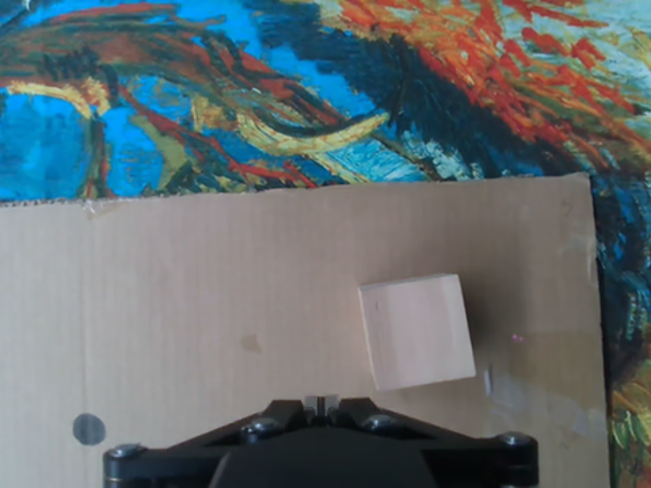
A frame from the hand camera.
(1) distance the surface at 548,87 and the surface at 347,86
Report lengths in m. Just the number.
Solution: 0.139
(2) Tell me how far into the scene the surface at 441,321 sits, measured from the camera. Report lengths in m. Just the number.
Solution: 0.359
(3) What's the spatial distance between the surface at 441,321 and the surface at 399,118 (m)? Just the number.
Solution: 0.150
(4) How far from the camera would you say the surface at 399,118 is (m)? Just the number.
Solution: 0.427
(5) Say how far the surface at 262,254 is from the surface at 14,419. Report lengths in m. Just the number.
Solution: 0.201
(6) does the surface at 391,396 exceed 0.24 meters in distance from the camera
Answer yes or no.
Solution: yes
